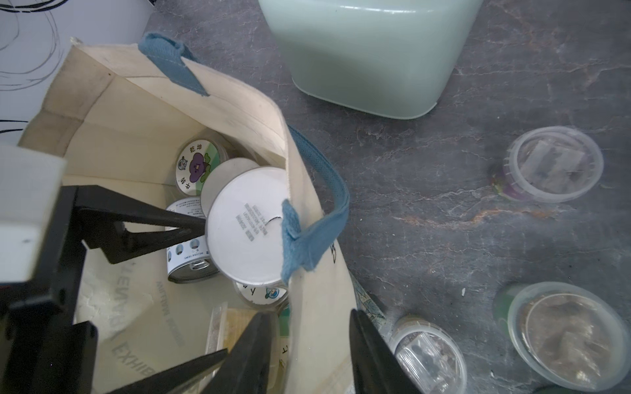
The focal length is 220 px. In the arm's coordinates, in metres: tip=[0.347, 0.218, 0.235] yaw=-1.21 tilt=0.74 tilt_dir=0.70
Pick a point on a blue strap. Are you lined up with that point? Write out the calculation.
Blue strap: pixel (163, 50)
Spot straight below the gripper: (357, 274)
Offset right in the picture ≈ -0.107 m
Offset up in the picture ≈ 0.155 m
Picture right, in the arm's axes = (cos(yaw), sin(yaw)) = (cos(-1.21), sin(-1.21)) = (0.353, -0.936)
Picture up, in the arm's axes = (-sin(yaw), cos(yaw)) = (0.936, 0.353)
Move = offset right × picture right + offset up × picture up = -0.107 × (0.353, -0.936) + 0.155 × (0.936, 0.353) = (0.107, 0.155) m
Goal = tip + move = (0.347, 0.218) + (0.107, 0.155) = (0.454, 0.373) m
Distance to move = √(0.107² + 0.155²) = 0.188 m
Lined up (within 0.02 m)? 0.188 ≥ 0.02, so no
